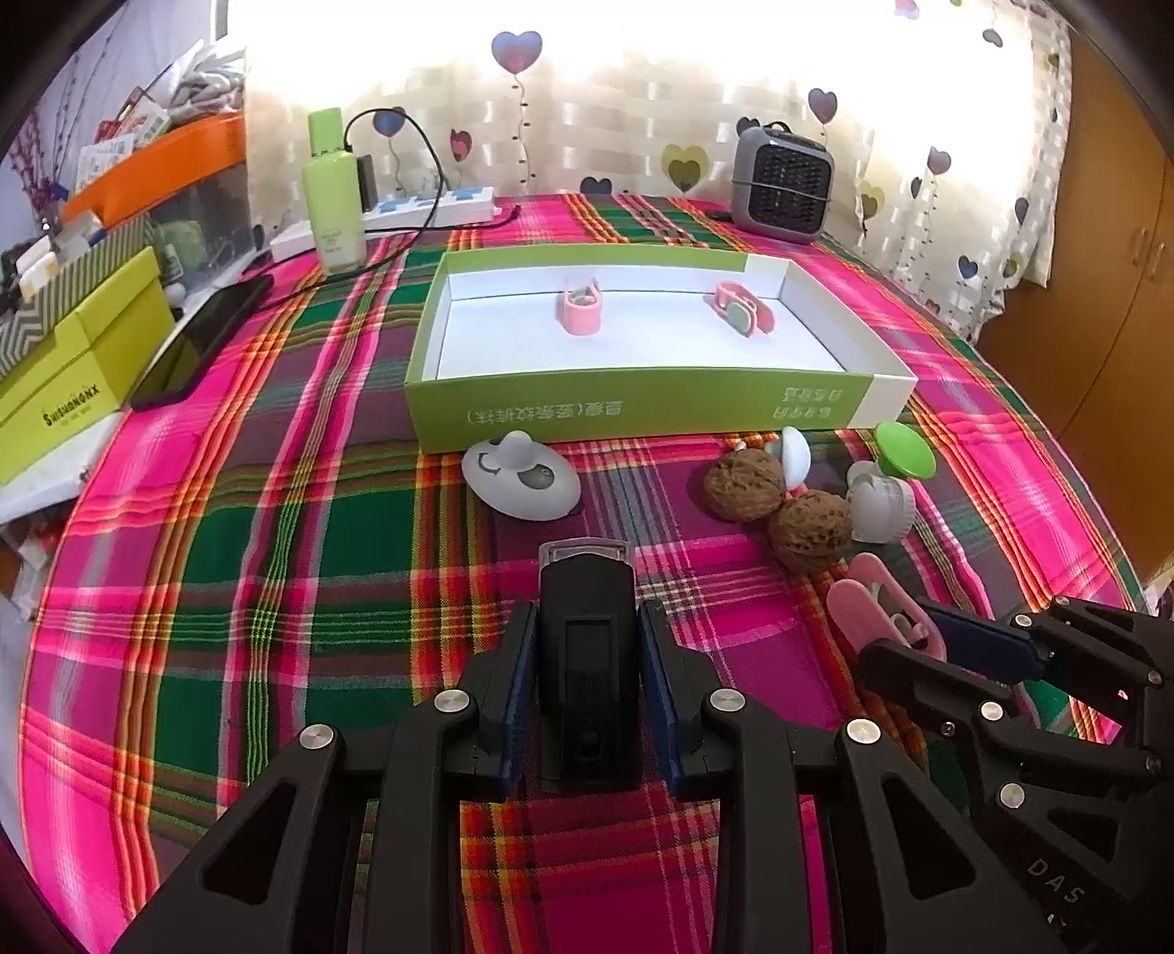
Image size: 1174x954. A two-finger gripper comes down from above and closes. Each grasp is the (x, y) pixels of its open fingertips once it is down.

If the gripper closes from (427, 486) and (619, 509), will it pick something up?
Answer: Yes

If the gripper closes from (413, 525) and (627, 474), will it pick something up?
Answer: Yes

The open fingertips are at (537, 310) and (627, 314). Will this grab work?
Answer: Yes

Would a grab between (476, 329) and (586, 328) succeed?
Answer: No

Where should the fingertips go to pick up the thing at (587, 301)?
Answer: [[544, 314], [618, 315]]

